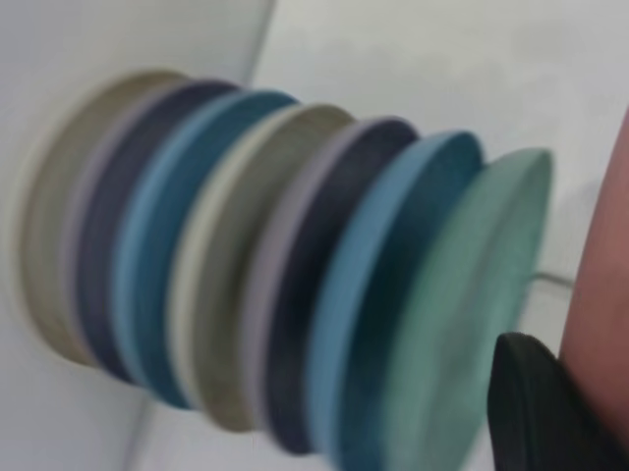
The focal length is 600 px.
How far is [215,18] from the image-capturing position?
0.485 meters

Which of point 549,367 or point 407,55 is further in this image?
point 407,55

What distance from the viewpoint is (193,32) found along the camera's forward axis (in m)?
0.472

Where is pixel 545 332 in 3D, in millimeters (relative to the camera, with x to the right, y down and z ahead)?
(150, 60, 406)

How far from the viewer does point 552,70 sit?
424 millimetres

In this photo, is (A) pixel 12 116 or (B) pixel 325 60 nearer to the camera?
(A) pixel 12 116

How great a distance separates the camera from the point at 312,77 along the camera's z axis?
0.487 m

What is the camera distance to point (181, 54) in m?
0.468

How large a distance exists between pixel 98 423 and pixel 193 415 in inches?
3.10

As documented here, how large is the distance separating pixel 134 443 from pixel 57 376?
0.093m

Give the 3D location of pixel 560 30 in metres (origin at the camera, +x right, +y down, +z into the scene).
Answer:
(0.167, -0.149, 0.425)

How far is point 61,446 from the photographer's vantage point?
18.61 inches

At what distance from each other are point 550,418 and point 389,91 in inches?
15.57

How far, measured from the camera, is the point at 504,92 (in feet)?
1.421

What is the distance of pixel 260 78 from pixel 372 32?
0.099 meters

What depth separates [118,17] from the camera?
0.421 meters

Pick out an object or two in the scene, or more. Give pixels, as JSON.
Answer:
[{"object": "teal-green plate", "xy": [462, 314]}]
